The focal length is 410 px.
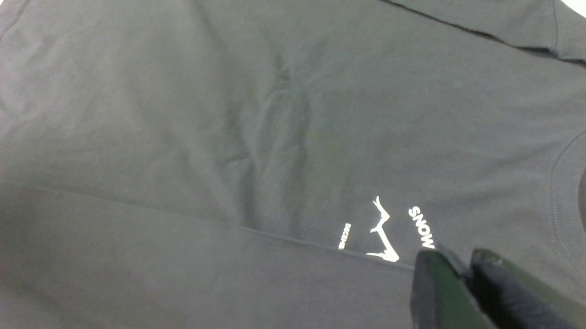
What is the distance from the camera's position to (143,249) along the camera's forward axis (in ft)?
1.102

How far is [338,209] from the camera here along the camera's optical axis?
0.341 metres

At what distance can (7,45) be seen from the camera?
424 mm

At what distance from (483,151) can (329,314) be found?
0.612 ft

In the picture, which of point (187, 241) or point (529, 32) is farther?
point (529, 32)

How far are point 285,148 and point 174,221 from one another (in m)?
0.112

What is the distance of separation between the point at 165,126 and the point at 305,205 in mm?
150

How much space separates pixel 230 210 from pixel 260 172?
42 millimetres

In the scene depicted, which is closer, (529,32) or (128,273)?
(128,273)

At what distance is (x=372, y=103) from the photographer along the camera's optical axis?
1.240 feet

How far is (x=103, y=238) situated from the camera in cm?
34.1

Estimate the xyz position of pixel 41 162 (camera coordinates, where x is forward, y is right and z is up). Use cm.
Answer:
(37.1, -23.1, 0.8)

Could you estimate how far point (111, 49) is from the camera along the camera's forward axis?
415 mm

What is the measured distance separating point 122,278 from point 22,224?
0.103m

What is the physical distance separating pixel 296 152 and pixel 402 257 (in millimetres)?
124

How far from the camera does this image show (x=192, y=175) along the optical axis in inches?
14.14

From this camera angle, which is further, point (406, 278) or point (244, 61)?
point (244, 61)

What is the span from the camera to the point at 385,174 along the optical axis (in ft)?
1.150

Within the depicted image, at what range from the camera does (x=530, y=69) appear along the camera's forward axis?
383 millimetres

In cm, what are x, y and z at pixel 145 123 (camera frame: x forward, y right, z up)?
(38.1, -14.2, 4.5)

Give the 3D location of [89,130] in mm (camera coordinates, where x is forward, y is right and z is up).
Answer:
(381, -193, 38)
